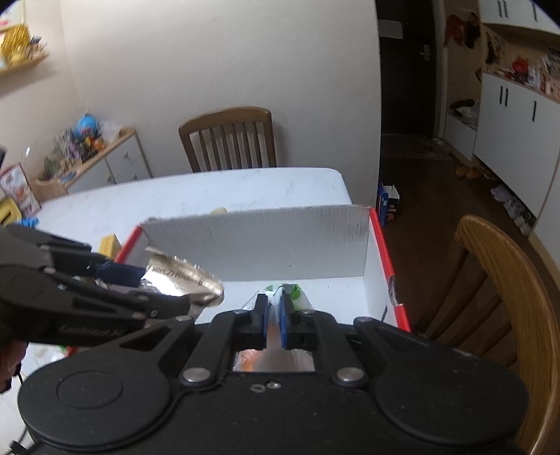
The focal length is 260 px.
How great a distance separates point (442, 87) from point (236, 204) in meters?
2.872

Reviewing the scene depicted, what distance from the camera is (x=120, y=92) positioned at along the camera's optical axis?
3.502ft

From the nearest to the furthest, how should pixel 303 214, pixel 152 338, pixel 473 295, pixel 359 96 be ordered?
pixel 152 338, pixel 303 214, pixel 473 295, pixel 359 96

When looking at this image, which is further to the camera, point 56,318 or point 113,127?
point 113,127

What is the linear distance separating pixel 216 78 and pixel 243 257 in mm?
1088

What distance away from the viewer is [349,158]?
1266mm

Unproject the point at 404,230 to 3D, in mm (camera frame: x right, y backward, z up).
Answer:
(803, -1471, 50)

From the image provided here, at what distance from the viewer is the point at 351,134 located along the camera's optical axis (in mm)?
1181

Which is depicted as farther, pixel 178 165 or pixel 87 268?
pixel 178 165

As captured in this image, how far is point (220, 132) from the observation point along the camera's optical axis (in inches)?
46.79

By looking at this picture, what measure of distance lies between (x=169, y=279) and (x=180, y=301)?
3.2 cm

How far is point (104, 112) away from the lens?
3.729 ft

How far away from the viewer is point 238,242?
1.010ft

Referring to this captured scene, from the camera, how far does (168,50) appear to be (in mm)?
940

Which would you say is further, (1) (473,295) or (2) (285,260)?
(1) (473,295)

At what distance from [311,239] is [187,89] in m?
1.172

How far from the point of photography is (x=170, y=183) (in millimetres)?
629

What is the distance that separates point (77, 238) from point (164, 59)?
986mm

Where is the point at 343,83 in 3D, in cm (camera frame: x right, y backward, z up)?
(31.6, -101.5, 71.5)

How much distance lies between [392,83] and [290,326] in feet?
9.668

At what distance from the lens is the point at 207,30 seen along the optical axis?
88.0cm

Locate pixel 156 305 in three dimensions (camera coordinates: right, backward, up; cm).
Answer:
(-7.4, -15.0, -4.2)

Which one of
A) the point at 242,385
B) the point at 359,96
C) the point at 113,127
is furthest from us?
the point at 113,127
